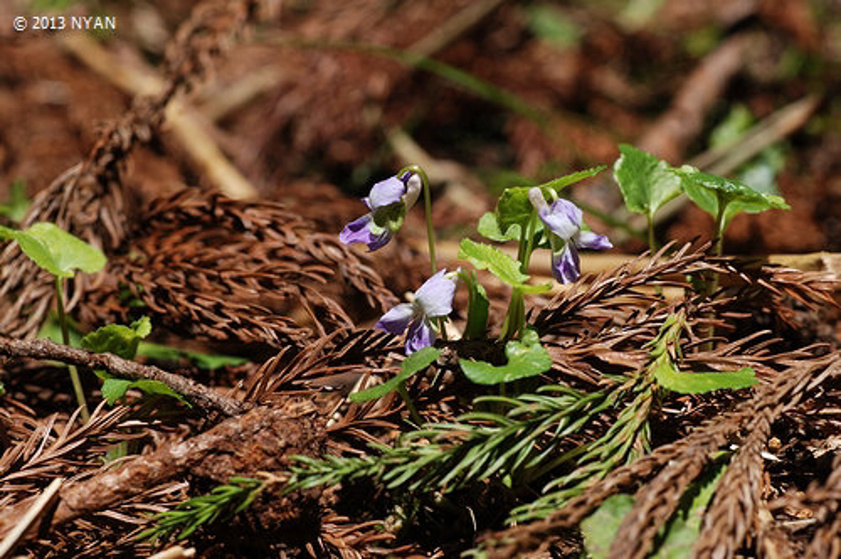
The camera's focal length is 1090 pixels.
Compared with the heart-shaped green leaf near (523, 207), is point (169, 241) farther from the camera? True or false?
true
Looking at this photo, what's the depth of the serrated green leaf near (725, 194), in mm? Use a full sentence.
Judging by eye, the serrated green leaf near (725, 194) is 326 mm from the camera.
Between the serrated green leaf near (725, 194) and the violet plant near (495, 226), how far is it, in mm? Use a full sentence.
Measured point to point, the violet plant near (495, 226) and the serrated green leaf near (725, 194) are 70 mm apart.
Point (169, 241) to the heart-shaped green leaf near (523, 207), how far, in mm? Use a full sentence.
A straight line from point (169, 241) to the heart-shaped green leaf near (523, 207) would be 140 mm long.
